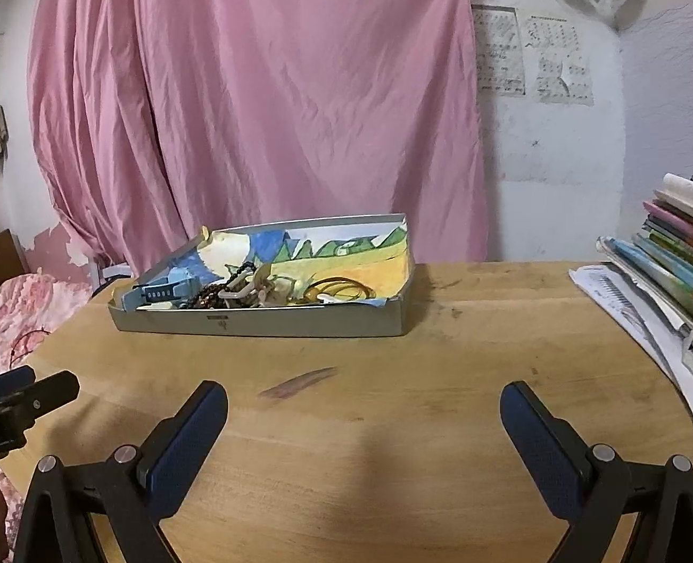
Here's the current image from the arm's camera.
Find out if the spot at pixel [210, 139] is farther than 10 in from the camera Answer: yes
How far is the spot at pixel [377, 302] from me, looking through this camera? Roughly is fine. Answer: 10 in
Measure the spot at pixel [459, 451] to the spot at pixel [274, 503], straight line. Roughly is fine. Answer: 4 in
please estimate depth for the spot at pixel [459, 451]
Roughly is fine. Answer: 6 in
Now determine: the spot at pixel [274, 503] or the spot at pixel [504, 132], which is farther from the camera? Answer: the spot at pixel [504, 132]
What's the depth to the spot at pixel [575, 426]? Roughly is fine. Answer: 6 in
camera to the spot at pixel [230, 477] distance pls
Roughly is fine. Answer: 6 in
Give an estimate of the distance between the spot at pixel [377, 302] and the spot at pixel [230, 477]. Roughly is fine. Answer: 6 in
